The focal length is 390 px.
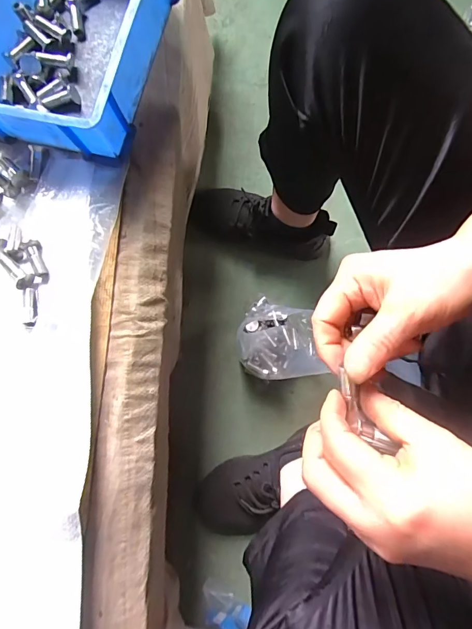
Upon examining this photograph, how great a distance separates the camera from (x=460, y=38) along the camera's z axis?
10.99 inches

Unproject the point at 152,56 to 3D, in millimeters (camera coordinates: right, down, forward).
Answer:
(-86, -266, 370)

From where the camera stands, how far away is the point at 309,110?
312 millimetres

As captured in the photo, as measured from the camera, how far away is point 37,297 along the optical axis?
1.150ft

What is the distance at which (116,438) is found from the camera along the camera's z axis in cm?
35.9

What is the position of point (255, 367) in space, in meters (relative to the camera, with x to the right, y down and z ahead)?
(0.029, 0.078, 0.606)

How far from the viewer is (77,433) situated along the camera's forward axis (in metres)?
0.341

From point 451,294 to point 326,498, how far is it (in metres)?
0.131

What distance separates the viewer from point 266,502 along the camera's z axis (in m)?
0.578

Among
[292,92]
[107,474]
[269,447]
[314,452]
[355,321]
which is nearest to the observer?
[314,452]

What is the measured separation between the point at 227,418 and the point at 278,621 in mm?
345

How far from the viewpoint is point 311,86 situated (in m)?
0.300

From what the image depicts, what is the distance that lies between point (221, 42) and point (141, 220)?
1.829 ft

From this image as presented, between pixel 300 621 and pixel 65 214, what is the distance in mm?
384

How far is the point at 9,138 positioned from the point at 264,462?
0.520 metres

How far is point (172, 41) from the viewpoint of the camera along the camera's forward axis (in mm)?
406

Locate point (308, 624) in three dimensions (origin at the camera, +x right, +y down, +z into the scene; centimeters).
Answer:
(5.2, 22.3, 31.0)

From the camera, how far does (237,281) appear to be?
683mm

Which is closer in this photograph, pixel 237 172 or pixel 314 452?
pixel 314 452

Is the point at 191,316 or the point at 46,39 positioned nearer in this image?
the point at 46,39

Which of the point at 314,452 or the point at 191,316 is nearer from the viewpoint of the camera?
the point at 314,452

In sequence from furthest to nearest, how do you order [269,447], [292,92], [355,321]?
[269,447], [292,92], [355,321]

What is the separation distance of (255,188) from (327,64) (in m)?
0.403
